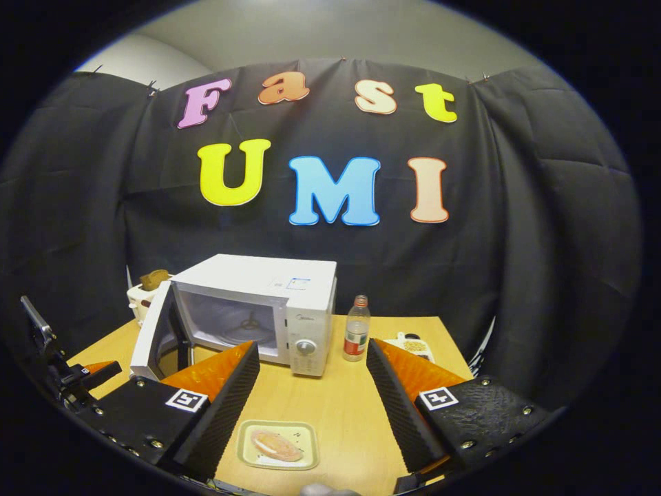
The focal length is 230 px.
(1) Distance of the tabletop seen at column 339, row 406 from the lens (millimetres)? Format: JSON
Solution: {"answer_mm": 357}
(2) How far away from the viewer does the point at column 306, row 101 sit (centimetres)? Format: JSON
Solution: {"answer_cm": 72.0}
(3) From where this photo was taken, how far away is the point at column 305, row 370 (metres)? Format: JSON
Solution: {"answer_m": 0.442}
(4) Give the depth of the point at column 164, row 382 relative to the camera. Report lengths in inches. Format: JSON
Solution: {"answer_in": 2.6}
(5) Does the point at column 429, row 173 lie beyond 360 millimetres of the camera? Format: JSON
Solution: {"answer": true}
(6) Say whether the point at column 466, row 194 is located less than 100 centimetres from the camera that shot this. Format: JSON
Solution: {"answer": true}
